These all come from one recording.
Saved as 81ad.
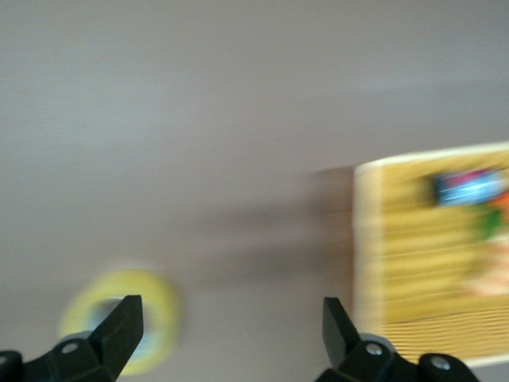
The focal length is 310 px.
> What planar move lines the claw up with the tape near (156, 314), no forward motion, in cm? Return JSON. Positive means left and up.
{"left_cm": 11.7, "up_cm": -12.5}
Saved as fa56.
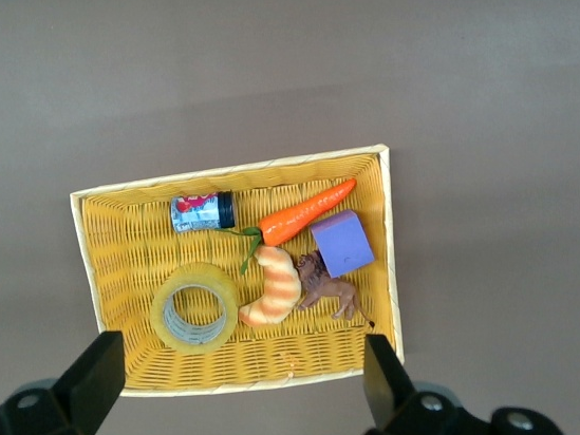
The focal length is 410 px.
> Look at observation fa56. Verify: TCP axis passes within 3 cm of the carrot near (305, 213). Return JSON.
{"value": false}
